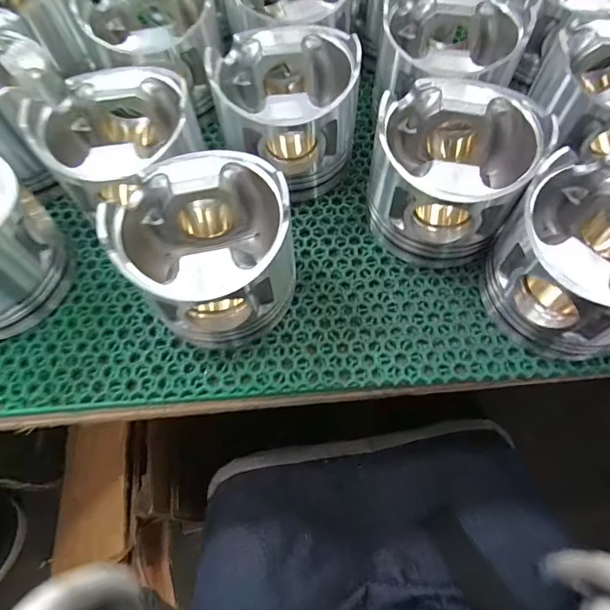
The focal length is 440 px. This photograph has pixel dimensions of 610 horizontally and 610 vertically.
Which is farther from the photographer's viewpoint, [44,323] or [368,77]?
[368,77]

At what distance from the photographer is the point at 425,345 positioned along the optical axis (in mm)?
329

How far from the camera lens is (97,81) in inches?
12.79

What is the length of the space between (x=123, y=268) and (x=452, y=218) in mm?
220

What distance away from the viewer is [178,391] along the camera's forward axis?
1.042 ft

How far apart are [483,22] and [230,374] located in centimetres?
35.3

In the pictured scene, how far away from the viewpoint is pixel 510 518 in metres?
0.43

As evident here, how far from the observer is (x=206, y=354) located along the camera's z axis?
0.33m

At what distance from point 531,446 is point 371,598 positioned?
85.3 cm

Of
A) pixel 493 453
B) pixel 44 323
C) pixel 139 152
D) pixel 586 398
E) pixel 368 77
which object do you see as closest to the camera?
pixel 139 152

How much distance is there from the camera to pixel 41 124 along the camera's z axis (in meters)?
0.31

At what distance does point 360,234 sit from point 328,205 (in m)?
0.04

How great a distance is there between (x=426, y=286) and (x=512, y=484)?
252 mm

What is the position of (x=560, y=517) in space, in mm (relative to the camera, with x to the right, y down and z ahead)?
(578, 481, 1001)

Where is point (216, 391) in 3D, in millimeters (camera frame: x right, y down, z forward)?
(-64, 63, 318)

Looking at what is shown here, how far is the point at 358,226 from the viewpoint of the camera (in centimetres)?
37.5

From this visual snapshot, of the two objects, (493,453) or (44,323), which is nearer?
(44,323)

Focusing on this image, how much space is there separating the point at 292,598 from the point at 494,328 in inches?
11.32

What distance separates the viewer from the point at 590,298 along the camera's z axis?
24.8cm

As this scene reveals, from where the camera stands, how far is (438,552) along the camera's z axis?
1.381 ft

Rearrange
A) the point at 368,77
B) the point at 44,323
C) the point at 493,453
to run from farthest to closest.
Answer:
the point at 493,453 > the point at 368,77 > the point at 44,323

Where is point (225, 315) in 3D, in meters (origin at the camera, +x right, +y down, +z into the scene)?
(-0.052, 0.007, 0.290)

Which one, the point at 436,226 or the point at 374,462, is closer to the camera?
the point at 436,226
